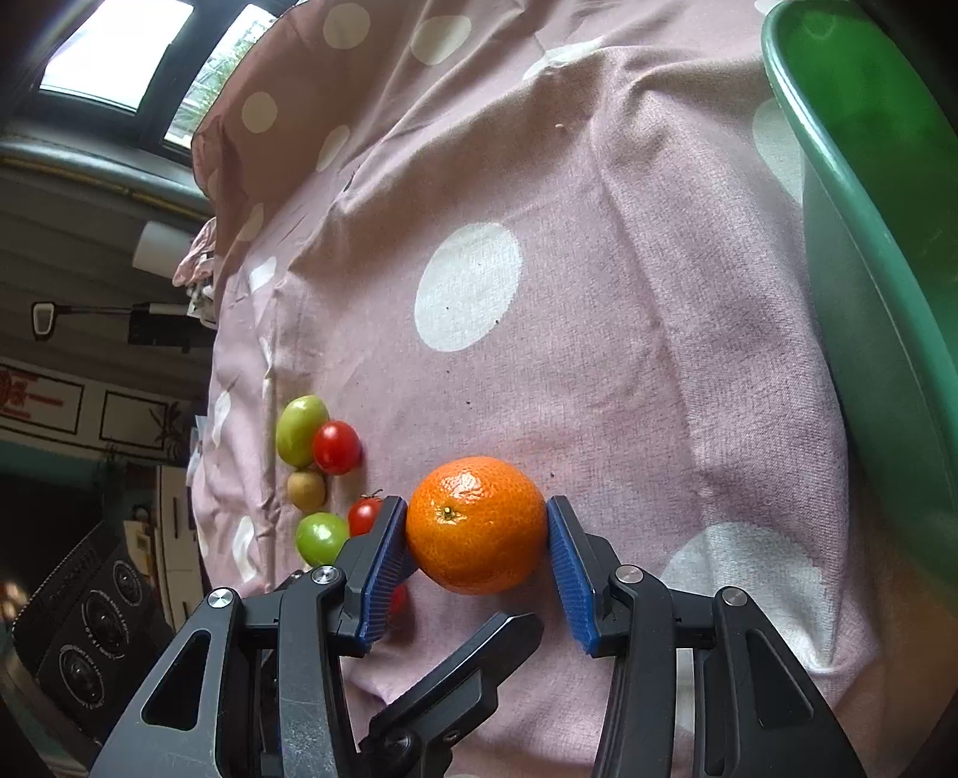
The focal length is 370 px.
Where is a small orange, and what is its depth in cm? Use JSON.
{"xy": [477, 530], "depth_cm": 9.7}
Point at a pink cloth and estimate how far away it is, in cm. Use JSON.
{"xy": [517, 233], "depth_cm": 16.2}
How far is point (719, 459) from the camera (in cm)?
8.0
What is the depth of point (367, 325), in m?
0.223
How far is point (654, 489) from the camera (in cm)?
10.5
